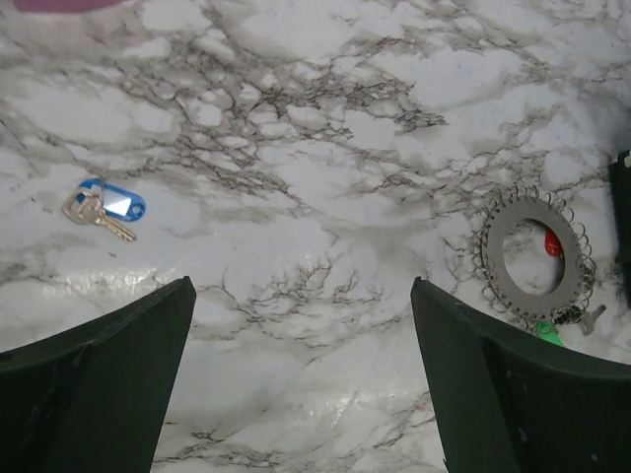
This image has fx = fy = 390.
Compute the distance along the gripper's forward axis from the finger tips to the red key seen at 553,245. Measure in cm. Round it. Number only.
20
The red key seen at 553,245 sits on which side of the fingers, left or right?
right
